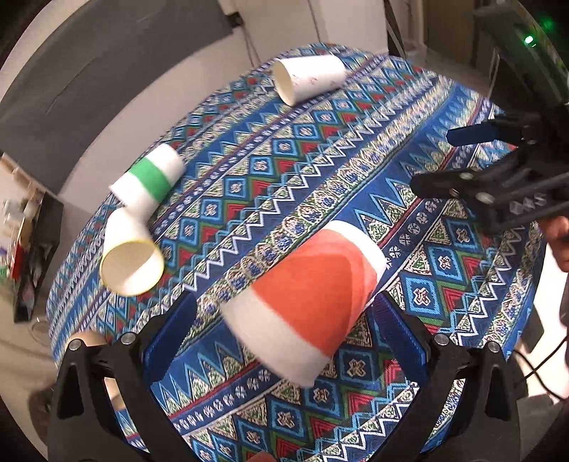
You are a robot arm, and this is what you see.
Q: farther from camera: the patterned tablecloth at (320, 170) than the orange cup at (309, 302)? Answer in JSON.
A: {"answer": true}
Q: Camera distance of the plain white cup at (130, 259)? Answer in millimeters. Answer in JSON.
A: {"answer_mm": 190}
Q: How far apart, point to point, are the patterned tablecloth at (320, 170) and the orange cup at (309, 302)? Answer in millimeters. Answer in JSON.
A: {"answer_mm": 148}
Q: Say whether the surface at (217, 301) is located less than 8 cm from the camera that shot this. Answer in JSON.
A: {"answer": false}
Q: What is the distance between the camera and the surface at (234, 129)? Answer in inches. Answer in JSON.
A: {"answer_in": 11.4}
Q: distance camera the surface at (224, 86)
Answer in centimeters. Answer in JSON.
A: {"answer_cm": 34.9}
